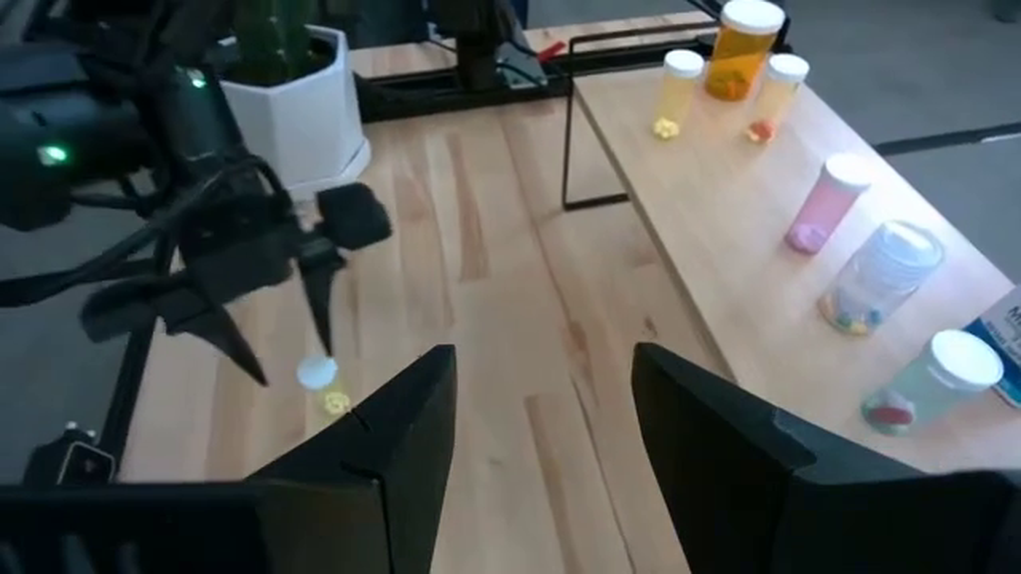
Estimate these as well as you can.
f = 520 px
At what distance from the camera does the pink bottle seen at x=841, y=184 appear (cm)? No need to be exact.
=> around 29 centimetres
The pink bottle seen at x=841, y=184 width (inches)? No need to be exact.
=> around 1 inch
